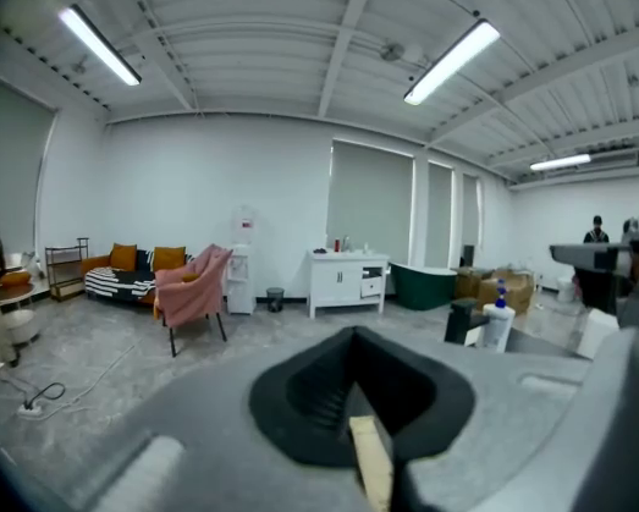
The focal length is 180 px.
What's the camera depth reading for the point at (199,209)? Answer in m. 2.25 m.
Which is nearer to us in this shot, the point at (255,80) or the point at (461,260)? The point at (255,80).
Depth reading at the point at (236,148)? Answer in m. 2.21 m.
